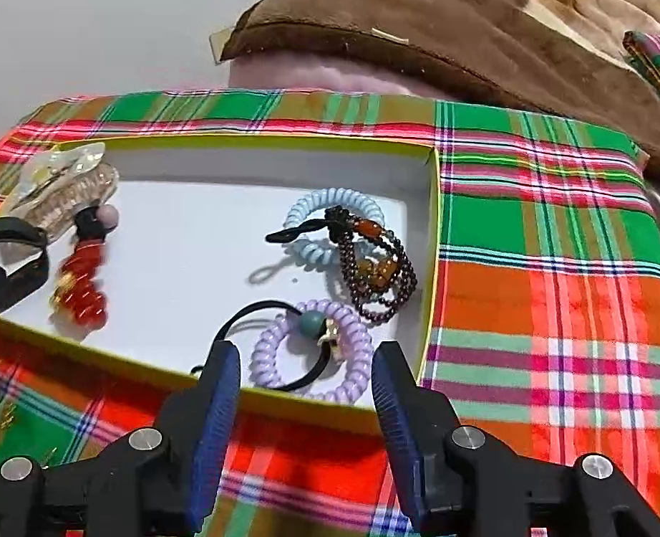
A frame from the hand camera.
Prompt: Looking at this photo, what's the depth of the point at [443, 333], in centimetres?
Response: 19.4

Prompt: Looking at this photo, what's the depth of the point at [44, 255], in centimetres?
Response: 22.9

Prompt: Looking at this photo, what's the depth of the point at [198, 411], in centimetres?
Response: 8.9

